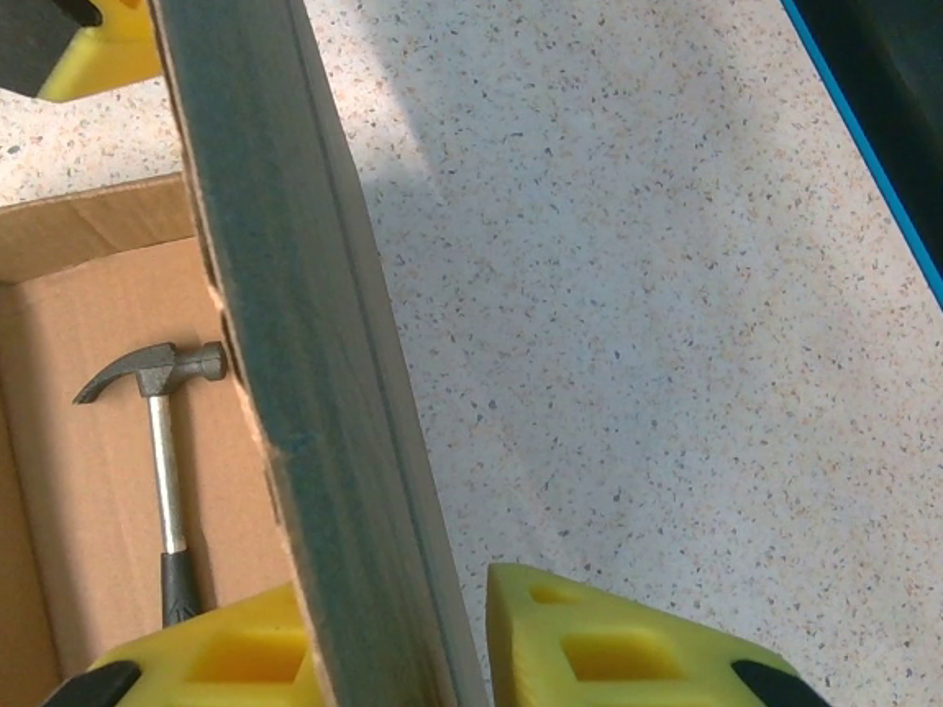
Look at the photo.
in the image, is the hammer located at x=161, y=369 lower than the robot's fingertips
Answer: No.
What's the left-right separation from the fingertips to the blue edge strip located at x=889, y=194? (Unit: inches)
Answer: Roughly 10.2in right for the blue edge strip located at x=889, y=194.
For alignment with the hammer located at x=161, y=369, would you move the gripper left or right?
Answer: Going by the photo, left.
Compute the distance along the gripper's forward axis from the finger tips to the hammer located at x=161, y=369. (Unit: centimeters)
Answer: 18.7cm more.
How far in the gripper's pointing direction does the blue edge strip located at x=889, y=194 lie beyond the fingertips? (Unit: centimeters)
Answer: Estimated 29.2cm.
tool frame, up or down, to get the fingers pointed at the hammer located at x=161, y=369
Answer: For pointing at the hammer located at x=161, y=369, the required vertical shift in the end effector's frame is down.
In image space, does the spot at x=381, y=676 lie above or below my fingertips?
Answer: In the camera image, the spot at x=381, y=676 is below the fingertips.
